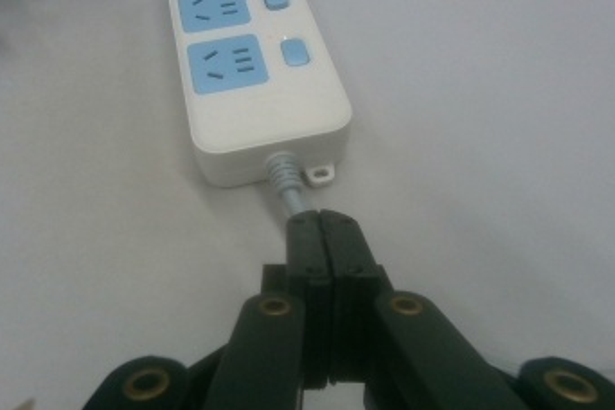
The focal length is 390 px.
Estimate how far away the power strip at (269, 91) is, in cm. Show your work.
Physical size ≈ 7.1 cm
Edges: (184, 93), (342, 90)
Size in pixels = √((342 - 184)² + (93 - 90)²) = 158 px
Depth = focal length · physical size / size in pixels = 390 · 7.1 / 158 = 17.5 cm
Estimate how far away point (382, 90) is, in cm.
21.3
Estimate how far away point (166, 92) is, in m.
0.213
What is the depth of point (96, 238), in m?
0.174
